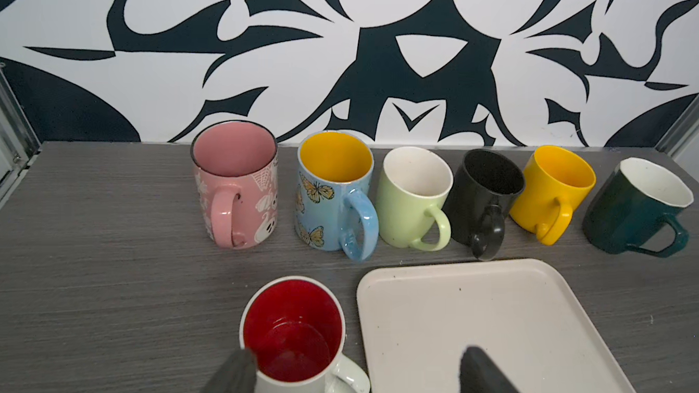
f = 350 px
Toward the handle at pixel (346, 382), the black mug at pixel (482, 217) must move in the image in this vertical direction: down.
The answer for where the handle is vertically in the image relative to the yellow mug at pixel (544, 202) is down.
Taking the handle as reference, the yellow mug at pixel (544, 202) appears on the right side in the photo.
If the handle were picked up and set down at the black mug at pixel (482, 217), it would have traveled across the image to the right.
